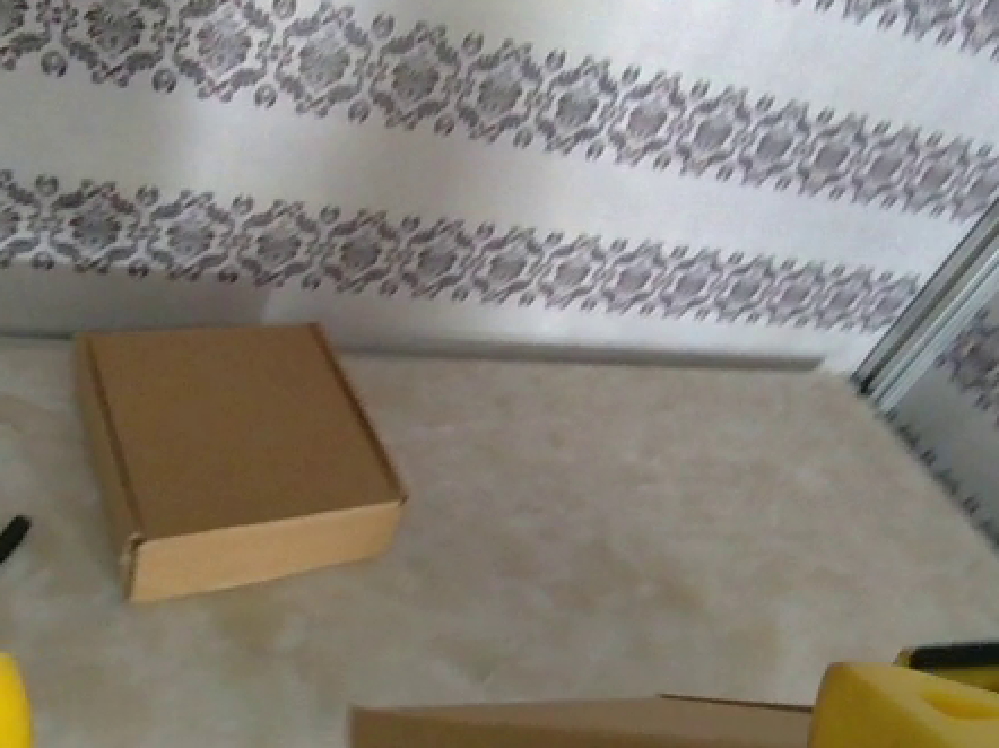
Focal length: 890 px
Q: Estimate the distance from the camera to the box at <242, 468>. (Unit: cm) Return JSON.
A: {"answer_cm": 48.0}
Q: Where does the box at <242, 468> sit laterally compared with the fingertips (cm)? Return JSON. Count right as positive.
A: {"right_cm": -9.5}
